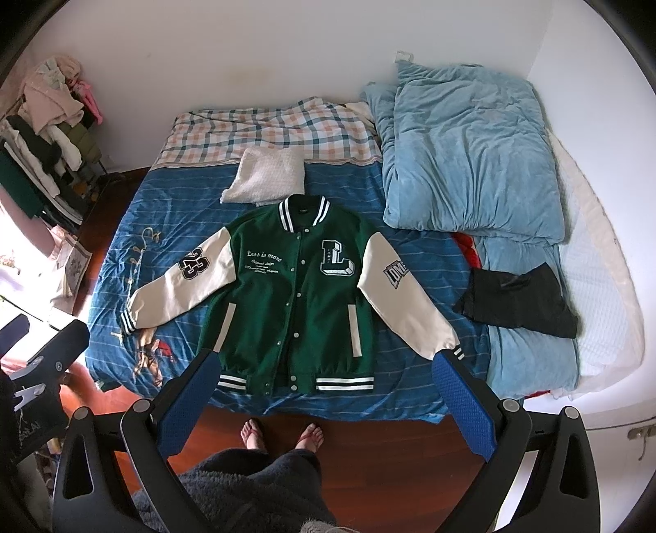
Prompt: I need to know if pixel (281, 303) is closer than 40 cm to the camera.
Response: no

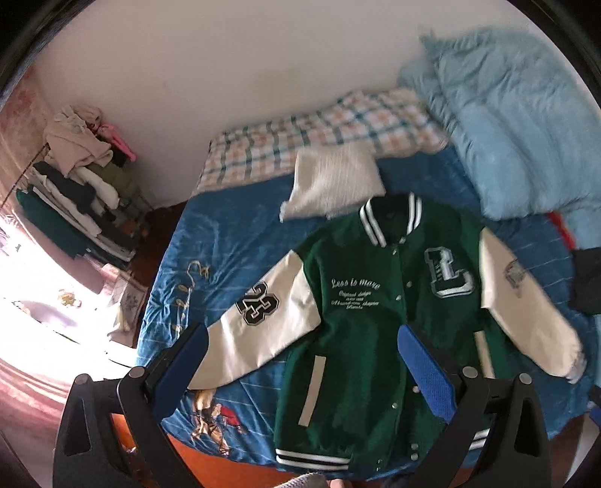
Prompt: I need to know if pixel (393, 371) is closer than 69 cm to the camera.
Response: yes

